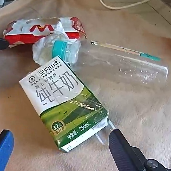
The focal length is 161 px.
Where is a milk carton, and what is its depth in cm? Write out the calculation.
Location: (64, 99)
Edge pixels: (40, 118), (87, 87)
Size in pixels = sqrt((87 - 40)**2 + (118 - 87)**2) = 56 px
Physical size ~ 6.3 cm
Depth = focal length * physical size / size in pixels = 161 * 6.3 / 56 = 18.1 cm
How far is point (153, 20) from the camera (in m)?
0.40
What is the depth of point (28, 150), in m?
0.19
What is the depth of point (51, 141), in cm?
19.7
